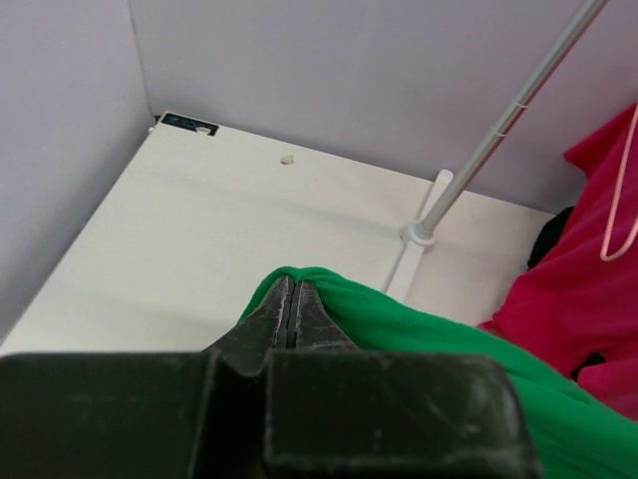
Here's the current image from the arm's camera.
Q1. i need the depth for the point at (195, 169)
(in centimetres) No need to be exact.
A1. 72 centimetres.

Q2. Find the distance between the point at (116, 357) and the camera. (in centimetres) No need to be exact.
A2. Its depth is about 4 centimetres.

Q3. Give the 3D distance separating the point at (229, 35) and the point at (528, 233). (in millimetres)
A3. About 664 millimetres.

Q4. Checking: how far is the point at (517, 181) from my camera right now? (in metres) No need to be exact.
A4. Somewhere near 0.78 metres.

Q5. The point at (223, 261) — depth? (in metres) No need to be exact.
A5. The depth is 0.62 metres.

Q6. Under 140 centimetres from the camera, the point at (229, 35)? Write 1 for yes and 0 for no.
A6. 1

